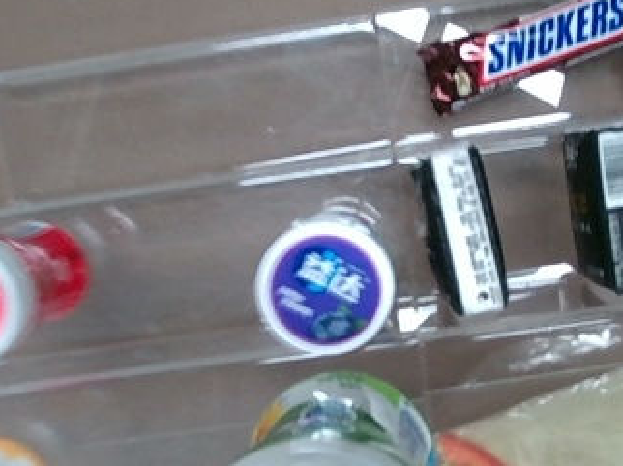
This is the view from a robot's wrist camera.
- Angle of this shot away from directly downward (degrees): 7
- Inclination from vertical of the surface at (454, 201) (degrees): 89
